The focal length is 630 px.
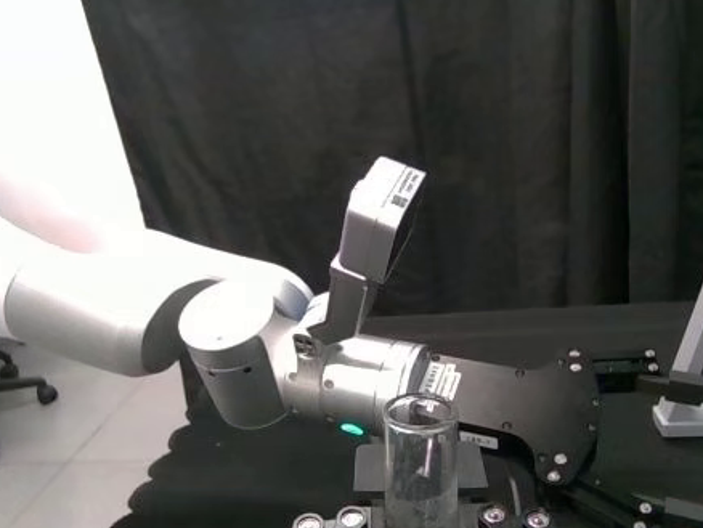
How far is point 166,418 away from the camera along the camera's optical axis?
1.909 metres

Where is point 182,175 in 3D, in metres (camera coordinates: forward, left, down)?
(1.359, 0.360, -0.189)

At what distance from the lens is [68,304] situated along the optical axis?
0.425 meters

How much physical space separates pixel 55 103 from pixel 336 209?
129.7cm

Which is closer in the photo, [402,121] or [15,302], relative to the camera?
[15,302]

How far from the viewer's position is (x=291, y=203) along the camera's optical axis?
1307mm

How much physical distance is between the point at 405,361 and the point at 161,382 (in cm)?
190.7

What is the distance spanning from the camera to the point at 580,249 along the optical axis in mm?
948

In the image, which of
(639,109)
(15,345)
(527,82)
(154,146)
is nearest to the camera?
(639,109)

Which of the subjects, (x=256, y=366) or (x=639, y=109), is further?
(x=639, y=109)

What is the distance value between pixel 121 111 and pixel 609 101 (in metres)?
0.964

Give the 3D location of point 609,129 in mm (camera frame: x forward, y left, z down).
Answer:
(880, -368, -193)

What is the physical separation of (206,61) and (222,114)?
107 millimetres

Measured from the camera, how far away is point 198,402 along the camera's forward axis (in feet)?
2.037

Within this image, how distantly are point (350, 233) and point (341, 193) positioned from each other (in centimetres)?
100.0

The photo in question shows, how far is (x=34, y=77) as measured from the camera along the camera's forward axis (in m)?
2.063

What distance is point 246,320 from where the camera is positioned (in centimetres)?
37.9

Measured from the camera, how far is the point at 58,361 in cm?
235.6

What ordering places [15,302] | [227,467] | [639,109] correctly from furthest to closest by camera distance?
1. [639,109]
2. [227,467]
3. [15,302]

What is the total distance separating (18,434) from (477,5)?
1.754m

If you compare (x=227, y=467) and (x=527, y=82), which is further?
(x=527, y=82)

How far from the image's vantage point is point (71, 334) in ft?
1.396

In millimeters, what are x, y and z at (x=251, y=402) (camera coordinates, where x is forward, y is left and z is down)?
(392, 61, 84)
